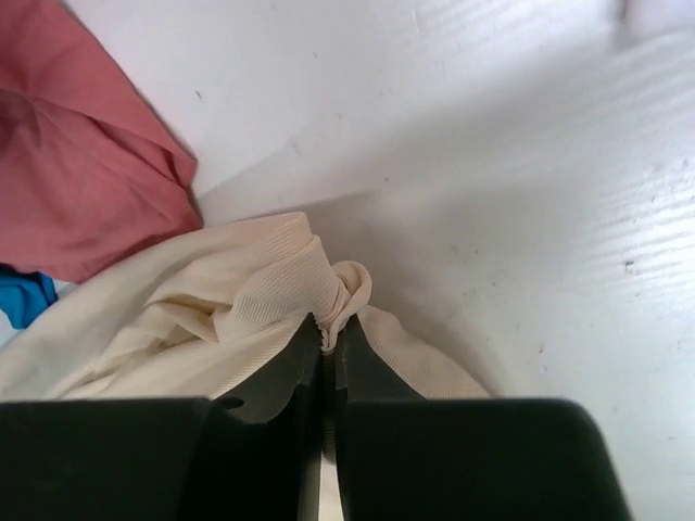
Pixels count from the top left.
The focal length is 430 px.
Input: Is the trousers located at (339, 295) less than 2cm away from the gripper tips or not? Return a boolean.
Output: true
